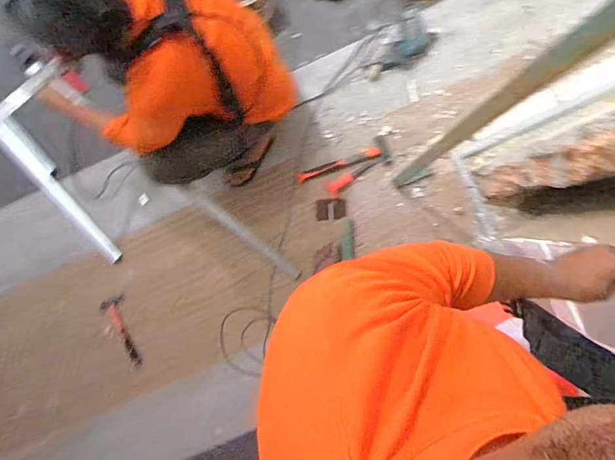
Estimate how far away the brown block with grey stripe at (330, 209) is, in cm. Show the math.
Edges: (315, 209), (346, 209)
Physical size parallel to the image plane ≈ 12.5 cm
Size in the image = 346 − 315 = 31 px
Focal length ≈ 380 px
Depth = focal length × physical size / size in the image = 380 × 12.5 / 31 = 153.2 cm
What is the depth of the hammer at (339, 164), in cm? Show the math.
Edges: (299, 182), (386, 141)
Physical size parallel to the image plane ≈ 38.1 cm
Size in the image = √((386 − 299)² + (182 − 141)²) = 96 px
Depth = focal length × physical size / size in the image = 380 × 38.1 / 96 = 150.8 cm
